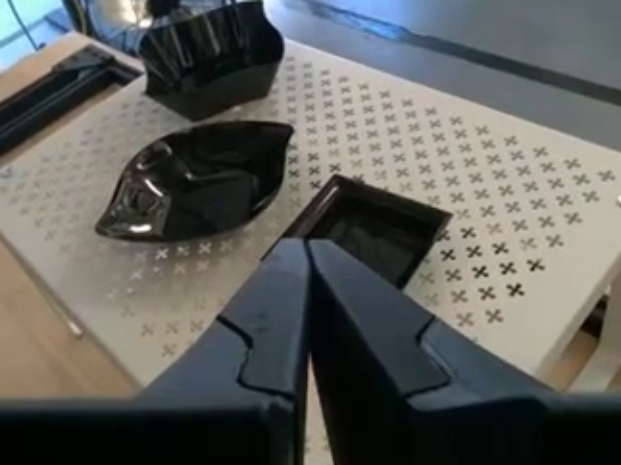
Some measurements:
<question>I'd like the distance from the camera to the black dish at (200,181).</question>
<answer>That's 31.4 cm.</answer>
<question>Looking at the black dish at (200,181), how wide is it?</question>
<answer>That'd be about 8.9 cm.</answer>
